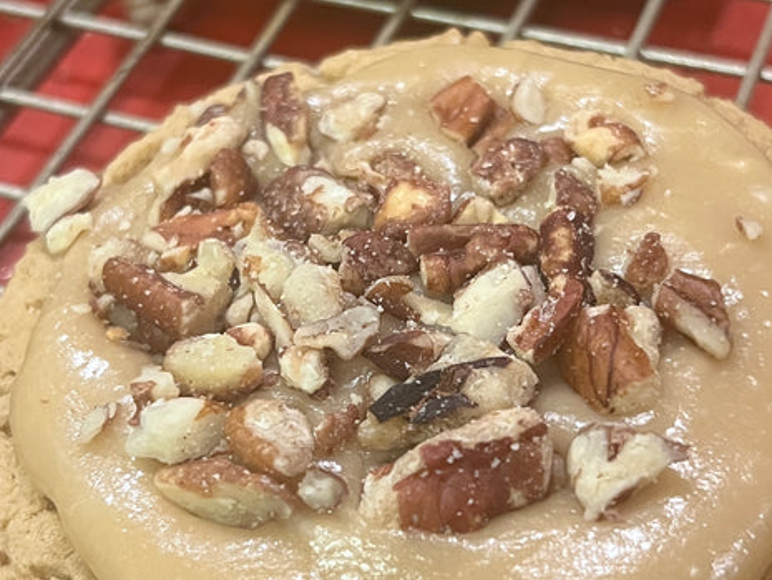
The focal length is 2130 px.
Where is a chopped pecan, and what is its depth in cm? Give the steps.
Position in the image: (464, 476)
Edge pixels: (362, 514), (550, 442)
Size in pixels = sqrt((550 - 362)^2 + (514 - 442)^2) = 201 px
Actual size: about 2.0 cm
Depth = focal length * actual size / size in pixels = 2130 * 2.0 / 201 = 21.2 cm
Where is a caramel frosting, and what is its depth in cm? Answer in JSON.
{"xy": [525, 545], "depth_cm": 21.6}
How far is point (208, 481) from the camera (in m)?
0.220
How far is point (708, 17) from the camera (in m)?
0.313
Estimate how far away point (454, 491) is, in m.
0.216
